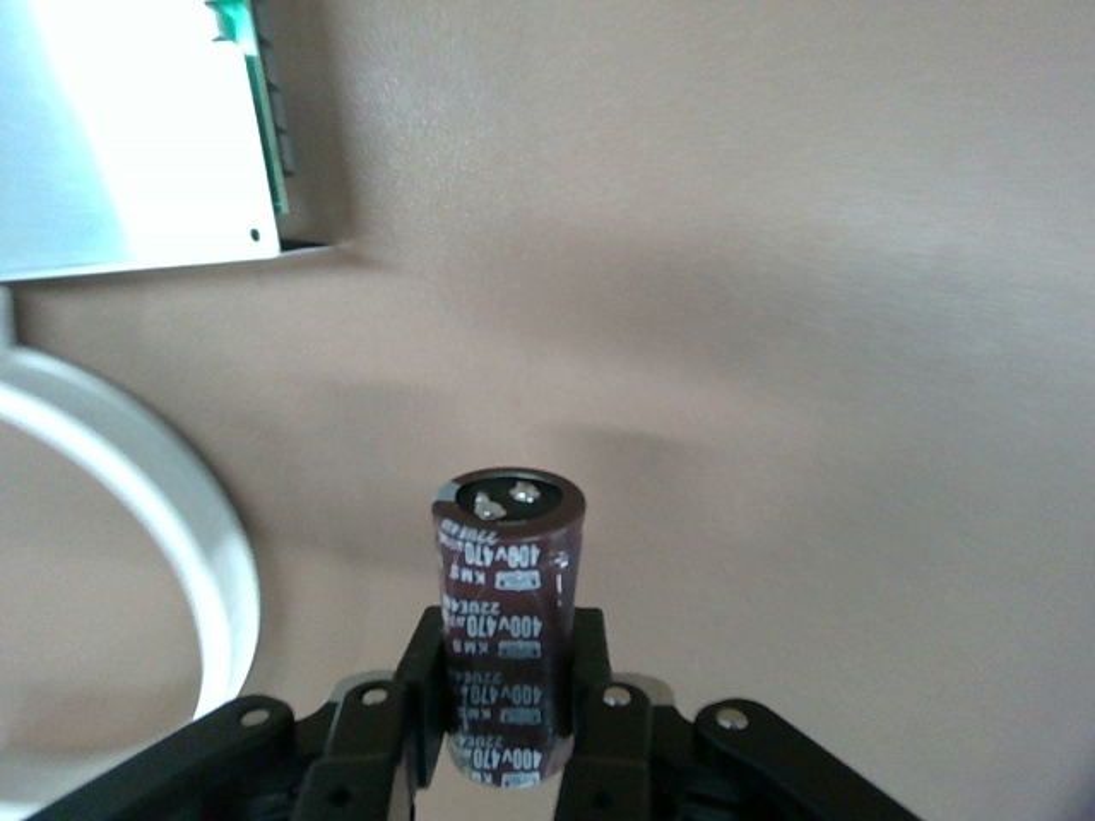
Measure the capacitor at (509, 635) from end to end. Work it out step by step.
Real size ≈ 6.6 cm
Endpoints: (509, 467), (509, 787)
Size in pixels = 787 - 467 = 320 px
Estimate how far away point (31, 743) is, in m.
0.239
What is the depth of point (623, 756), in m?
0.096
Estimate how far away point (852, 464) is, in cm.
20.3
